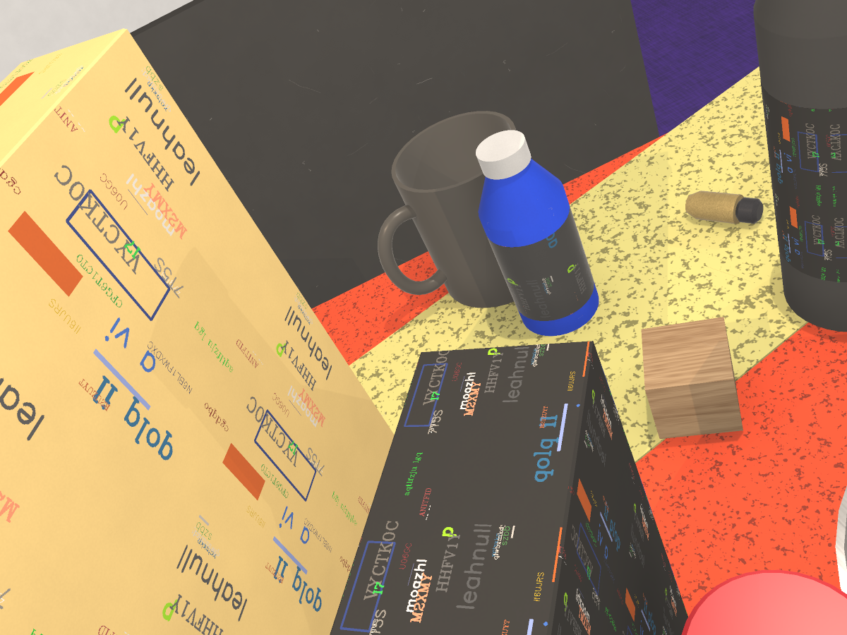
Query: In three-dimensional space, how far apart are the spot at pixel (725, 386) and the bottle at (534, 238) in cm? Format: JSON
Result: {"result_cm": 13.9}
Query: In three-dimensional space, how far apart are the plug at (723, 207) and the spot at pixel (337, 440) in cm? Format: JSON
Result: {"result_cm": 31.6}
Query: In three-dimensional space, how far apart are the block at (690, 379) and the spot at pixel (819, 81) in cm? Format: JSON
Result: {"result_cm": 15.5}
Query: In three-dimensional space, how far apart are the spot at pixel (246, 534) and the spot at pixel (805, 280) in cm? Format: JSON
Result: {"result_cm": 32.9}
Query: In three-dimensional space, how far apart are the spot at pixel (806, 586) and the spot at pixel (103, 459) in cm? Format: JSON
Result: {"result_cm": 22.1}
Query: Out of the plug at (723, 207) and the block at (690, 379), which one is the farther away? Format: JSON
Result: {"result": "plug"}
